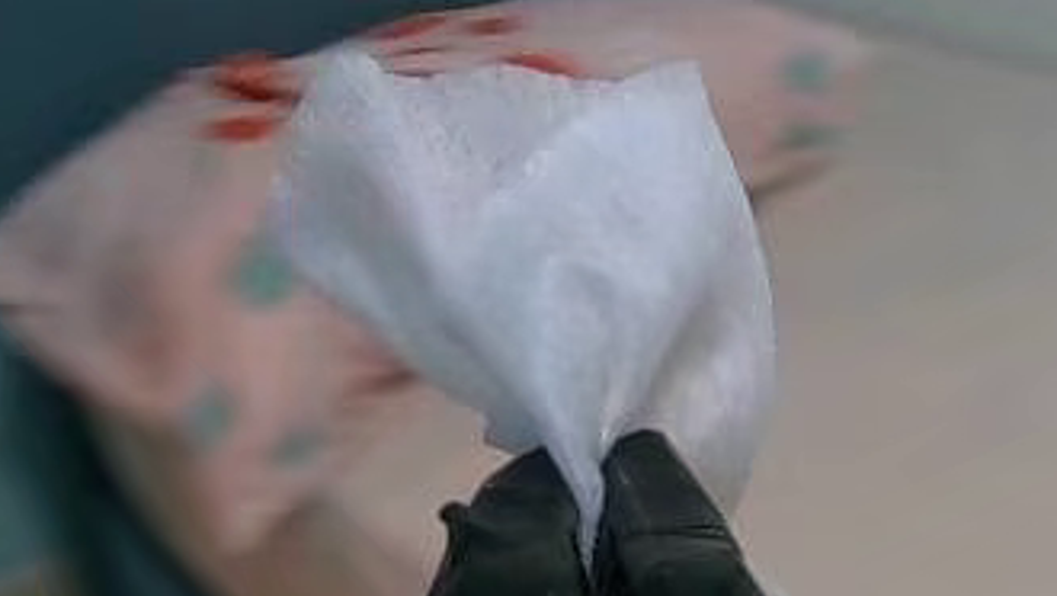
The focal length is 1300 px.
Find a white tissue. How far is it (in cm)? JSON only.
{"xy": [542, 235], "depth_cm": 10.8}
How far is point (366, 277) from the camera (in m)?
0.117
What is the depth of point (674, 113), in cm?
12.3
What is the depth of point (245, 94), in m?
0.899
